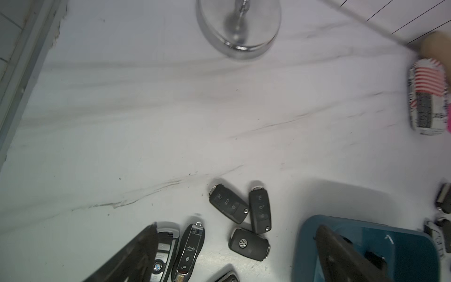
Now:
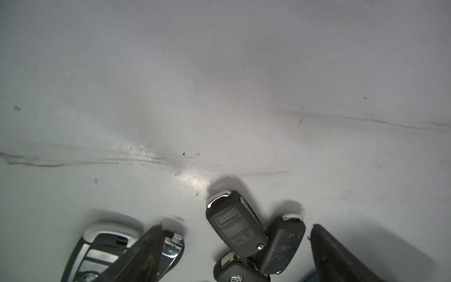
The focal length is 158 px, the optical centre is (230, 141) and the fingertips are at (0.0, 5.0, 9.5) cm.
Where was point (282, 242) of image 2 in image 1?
[257, 203]
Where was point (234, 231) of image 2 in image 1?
[226, 204]
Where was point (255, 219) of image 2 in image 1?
[236, 195]
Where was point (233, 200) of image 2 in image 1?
[219, 186]
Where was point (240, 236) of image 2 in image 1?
[231, 207]
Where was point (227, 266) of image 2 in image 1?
[234, 236]
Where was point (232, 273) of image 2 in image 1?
[239, 239]
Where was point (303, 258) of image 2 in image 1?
[285, 220]
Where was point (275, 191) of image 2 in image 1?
[242, 178]
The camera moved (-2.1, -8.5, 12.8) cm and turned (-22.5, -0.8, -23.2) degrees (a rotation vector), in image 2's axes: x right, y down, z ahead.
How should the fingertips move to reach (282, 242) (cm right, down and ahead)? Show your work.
Same point in image 1: (257, 203)
Lens distortion: small
Without the rotation = (257, 203) rotated by (22.5, 0.8, 23.2) degrees = (244, 145)
Shift in y = 145 - 242 = -97 px
Pixels from centre = 145 - 141 = 4 px
Depth = (focal length * move down - pixels from centre * move ahead) / shift = (158 * (-8.5) - 4 * 12.8) / (-97) = (-1343 - 51.2) / (-97) = -1394.2 / (-97) = 14.4 cm
Right of the camera ≈ 4.7 cm
Down from the camera ≈ 8.7 cm
From the fingertips = (right, down, depth) - fingertips = (4.7, 8.7, 14.4) - (0.0, 5.0, 9.5) = (4.7, 3.7, 4.9) cm
Between the fingers? no
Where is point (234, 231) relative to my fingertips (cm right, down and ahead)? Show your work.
Same point in image 1: (226, 204)
Lens distortion: small
Without the rotation = (226, 204) rotated by (22.5, 0.8, 23.2) degrees = (218, 135)
Shift in y = 135 - 231 = -96 px
Pixels from centre = 135 - 141 = -6 px
Depth = (focal length * move down - pixels from centre * move ahead) / shift = (158 * (-8.5) - (-6) * 12.8) / (-96) = (-1343 - (-76.8)) / (-96) = -1266.2 / (-96) = 13.2 cm
Right of the camera ≈ 0.3 cm
Down from the camera ≈ 7.1 cm
From the fingertips = (right, down, depth) - fingertips = (0.3, 7.1, 13.2) - (0.0, 5.0, 9.5) = (0.3, 2.1, 3.7) cm
Between the fingers? no
